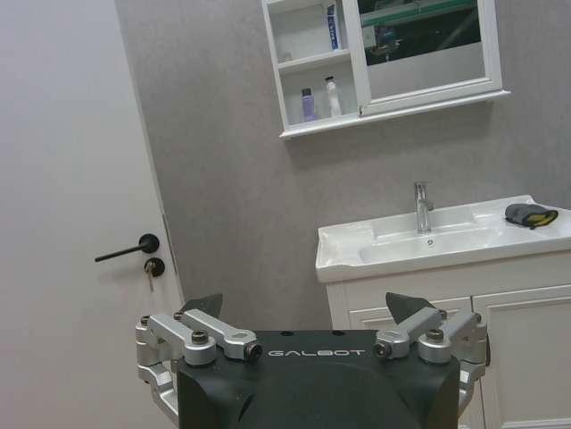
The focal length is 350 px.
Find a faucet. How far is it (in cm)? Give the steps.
Pixel: (425, 206)
Endpoints: (423, 181), (426, 232)
Span in the image = sqrt((426 - 423)**2 + (232 - 181)**2) = 51 px
Physical span ~ 18.8 cm
Distance = focal length * physical span / span in the image = 350 * 18.8 / 51 = 129.0 cm
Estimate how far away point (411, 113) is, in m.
1.193
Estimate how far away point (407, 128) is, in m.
1.308
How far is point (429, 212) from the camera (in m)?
1.332
